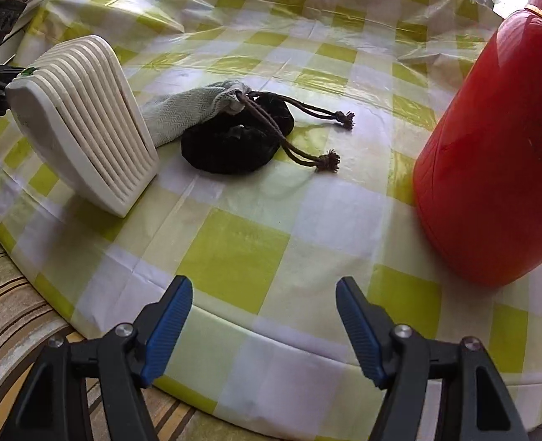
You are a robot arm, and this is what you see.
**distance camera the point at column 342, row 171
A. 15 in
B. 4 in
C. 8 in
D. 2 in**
C.

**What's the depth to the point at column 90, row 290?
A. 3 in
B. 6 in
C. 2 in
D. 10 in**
B.

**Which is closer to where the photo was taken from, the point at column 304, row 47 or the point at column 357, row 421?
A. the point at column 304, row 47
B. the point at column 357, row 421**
B.

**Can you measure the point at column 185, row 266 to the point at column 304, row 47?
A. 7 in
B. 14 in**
B.

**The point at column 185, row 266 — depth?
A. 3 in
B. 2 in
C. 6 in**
C.

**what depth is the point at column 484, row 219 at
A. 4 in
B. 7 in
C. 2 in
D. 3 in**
A.

